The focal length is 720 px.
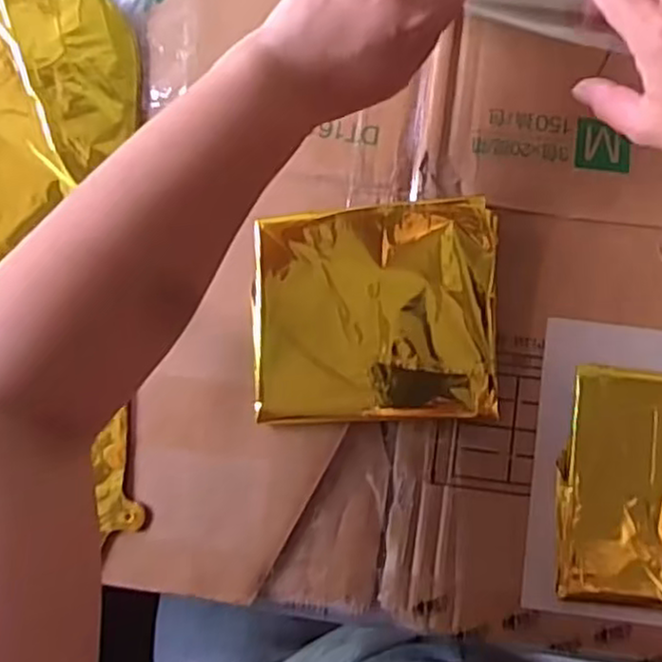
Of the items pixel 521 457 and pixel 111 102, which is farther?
pixel 111 102

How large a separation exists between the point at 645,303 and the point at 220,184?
257mm

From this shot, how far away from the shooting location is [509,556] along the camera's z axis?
0.417 meters

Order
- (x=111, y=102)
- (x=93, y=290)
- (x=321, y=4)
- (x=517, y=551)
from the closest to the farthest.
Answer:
(x=93, y=290) < (x=321, y=4) < (x=517, y=551) < (x=111, y=102)

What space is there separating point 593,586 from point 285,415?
0.200 metres

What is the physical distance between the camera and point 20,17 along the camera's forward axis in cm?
46.8

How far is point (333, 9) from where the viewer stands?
13.52 inches

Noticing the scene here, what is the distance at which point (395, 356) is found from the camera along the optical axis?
425 mm

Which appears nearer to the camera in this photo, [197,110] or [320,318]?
[197,110]

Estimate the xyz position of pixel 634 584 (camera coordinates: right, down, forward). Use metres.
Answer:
(0.172, 0.143, 0.402)

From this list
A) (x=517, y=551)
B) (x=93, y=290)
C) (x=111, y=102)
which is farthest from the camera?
(x=111, y=102)

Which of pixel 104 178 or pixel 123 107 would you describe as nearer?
pixel 104 178

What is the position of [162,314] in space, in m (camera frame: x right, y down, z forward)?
(-0.076, -0.008, 0.337)

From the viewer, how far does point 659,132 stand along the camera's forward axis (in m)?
0.350

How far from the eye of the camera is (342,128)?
45.2 centimetres

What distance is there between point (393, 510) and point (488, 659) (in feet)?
0.688

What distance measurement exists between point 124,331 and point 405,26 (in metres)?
0.200

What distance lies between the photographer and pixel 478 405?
16.52 inches

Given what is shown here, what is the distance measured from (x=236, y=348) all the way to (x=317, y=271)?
0.216 ft

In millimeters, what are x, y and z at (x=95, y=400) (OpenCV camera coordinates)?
(-98, 29, 315)

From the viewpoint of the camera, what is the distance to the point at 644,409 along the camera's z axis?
1.313 ft

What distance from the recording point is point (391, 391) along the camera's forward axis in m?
0.427

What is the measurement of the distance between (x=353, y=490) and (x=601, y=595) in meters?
0.153
